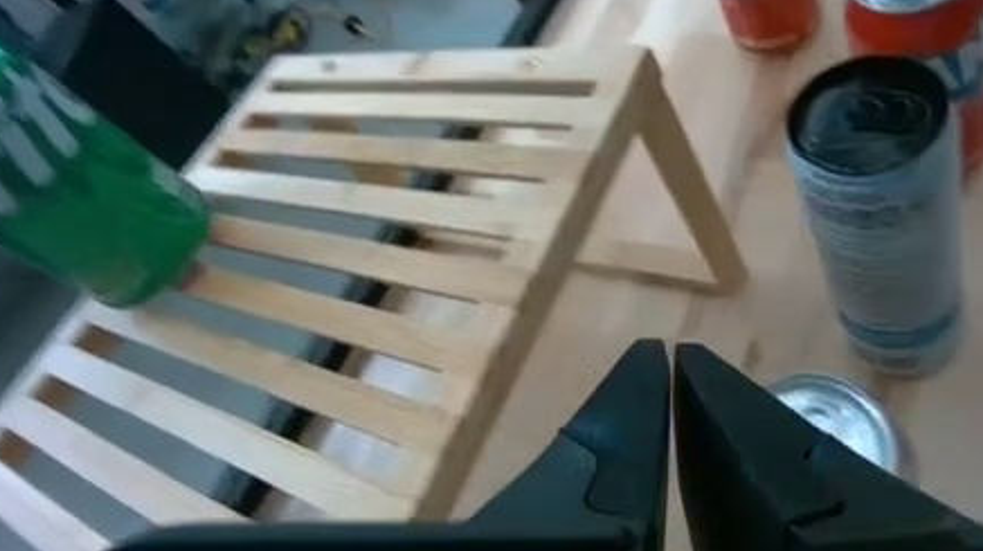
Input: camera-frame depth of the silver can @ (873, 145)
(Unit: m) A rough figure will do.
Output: Approx. 0.24 m.
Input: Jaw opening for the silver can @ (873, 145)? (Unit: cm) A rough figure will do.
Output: Approx. 5 cm.
